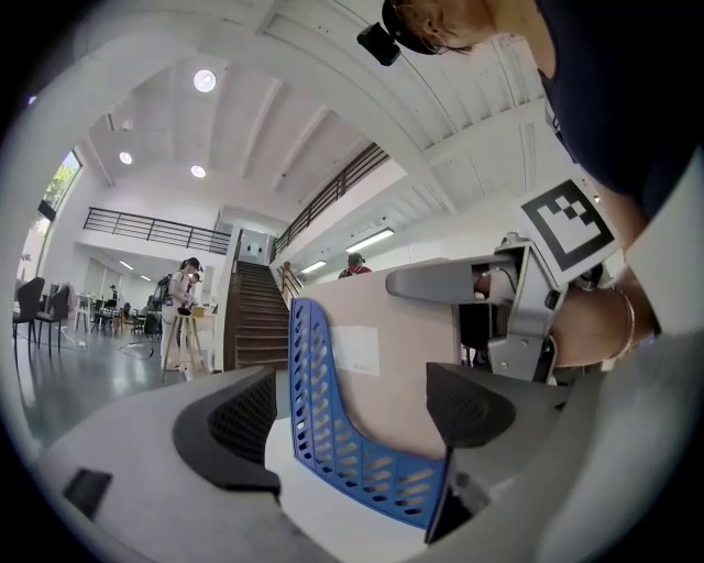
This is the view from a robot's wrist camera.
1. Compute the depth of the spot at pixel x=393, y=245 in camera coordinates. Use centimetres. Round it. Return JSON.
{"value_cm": 341}
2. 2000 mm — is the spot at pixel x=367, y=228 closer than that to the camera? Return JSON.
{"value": false}
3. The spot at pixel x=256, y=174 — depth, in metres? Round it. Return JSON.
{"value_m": 5.69}
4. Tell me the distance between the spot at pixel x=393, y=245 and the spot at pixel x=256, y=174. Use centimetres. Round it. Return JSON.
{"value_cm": 665}
